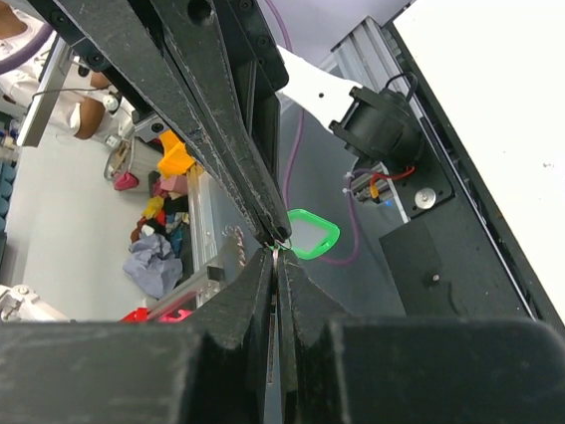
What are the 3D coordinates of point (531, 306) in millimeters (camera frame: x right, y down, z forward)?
(266, 101, 418)

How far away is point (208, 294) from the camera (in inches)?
32.27

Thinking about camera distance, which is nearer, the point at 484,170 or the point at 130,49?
the point at 130,49

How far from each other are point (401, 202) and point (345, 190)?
3.94 inches

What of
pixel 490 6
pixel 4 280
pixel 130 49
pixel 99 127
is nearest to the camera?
pixel 130 49

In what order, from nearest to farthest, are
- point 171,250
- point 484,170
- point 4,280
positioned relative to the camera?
point 484,170 < point 4,280 < point 171,250

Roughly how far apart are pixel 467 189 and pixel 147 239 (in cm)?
210.8

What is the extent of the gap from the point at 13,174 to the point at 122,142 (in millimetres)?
670

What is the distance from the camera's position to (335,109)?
0.476 meters

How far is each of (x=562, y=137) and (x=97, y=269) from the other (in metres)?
2.273

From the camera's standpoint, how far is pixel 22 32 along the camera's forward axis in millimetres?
1260

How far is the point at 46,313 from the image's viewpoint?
873mm

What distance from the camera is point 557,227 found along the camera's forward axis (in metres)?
0.417

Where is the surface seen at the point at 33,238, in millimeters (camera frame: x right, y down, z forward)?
(-1320, 140, 2057)

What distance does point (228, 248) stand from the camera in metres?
0.805

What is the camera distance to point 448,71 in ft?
1.835

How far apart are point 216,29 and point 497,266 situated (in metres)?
0.436

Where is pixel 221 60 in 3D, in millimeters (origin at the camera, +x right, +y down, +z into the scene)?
(-21, -52, 132)

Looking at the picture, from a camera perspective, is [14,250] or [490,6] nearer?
[490,6]

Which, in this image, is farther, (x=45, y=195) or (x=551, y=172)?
(x=45, y=195)

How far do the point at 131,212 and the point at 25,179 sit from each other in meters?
0.623

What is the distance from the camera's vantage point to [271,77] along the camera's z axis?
185 mm

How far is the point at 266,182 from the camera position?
141 millimetres
